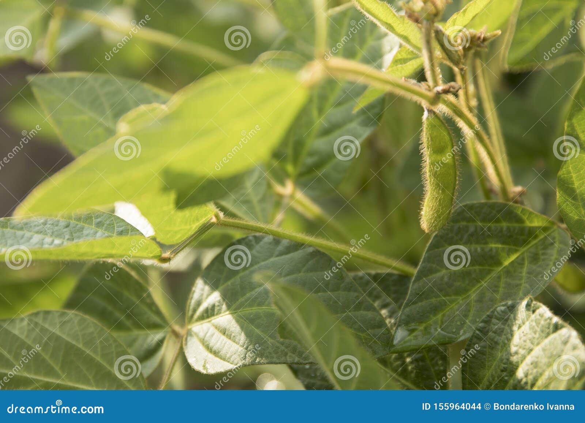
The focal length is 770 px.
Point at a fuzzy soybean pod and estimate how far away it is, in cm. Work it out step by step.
Position in the image: (437, 172)
Edges: (434, 231), (436, 113)
Apparent size = √((436 − 434)² + (231 − 113)²) = 118 px
Actual size ≈ 4.3 cm
Depth = focal length × actual size / apparent size = 770 × 4.3 / 118 = 28.1 cm
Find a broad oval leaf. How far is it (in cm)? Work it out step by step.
Position in the image: (181, 142)
Edges: (17, 212), (302, 87)
Apparent size = √((302 − 17)² + (212 − 87)²) = 311 px
Actual size ≈ 9.1 cm
Depth = focal length × actual size / apparent size = 770 × 9.1 / 311 = 22.5 cm
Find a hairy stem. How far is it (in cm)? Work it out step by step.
Position in the image: (317, 243)
Edges: (217, 217), (415, 269)
Apparent size = √((415 − 217)² + (269 − 217)²) = 205 px
Actual size ≈ 8.3 cm
Depth = focal length × actual size / apparent size = 770 × 8.3 / 205 = 31.2 cm
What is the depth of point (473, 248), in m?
0.303
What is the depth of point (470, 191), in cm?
39.9
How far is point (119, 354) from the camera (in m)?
0.314
